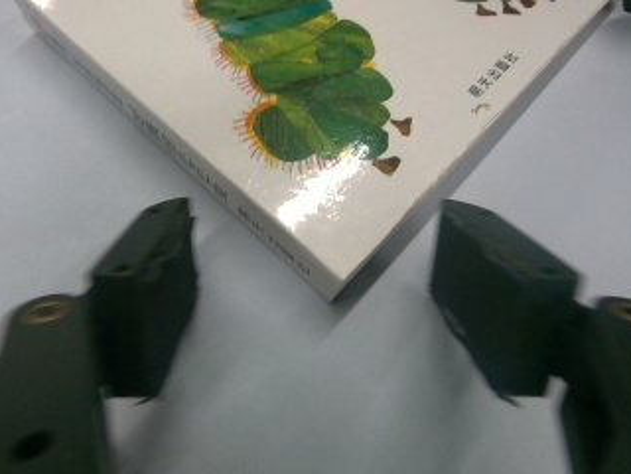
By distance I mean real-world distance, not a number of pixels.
- measured distance point 156,320 to point 292,326: 3.9 cm.
- depth to point 292,326: 10.4 cm.
- spatial distance point 97,172 to point 413,224: 8.8 cm.
- point 97,172 depth estimate: 11.4 cm.
- point 413,224 z distance from camera: 12.1 cm.
- closest between point 156,320 and point 127,194: Point 156,320.
